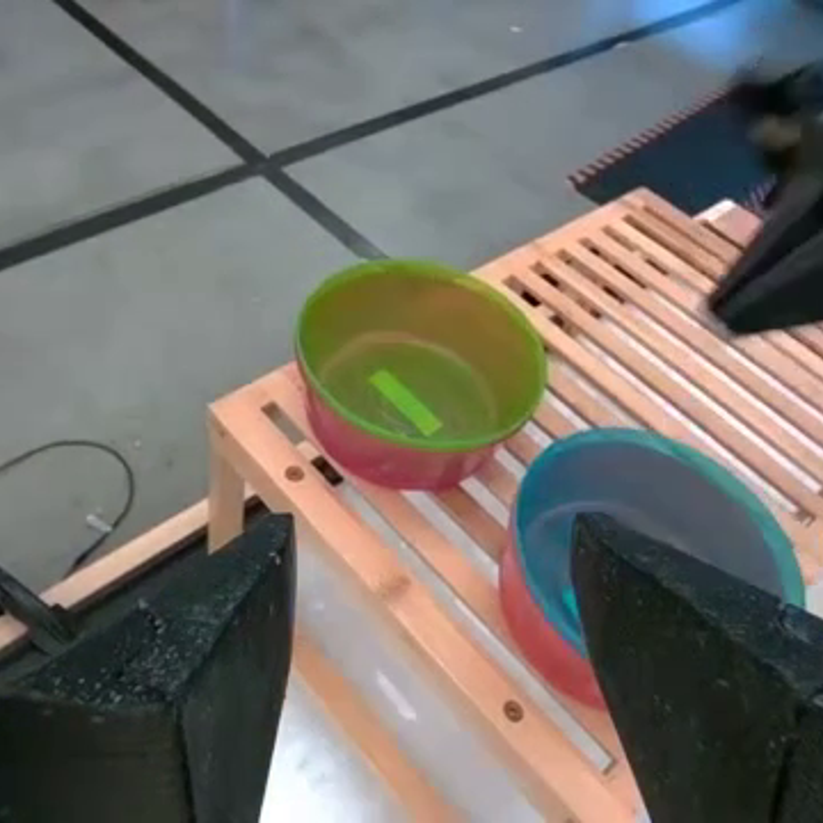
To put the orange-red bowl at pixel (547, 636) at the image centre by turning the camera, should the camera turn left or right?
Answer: Right
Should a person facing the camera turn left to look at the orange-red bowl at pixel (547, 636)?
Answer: Yes
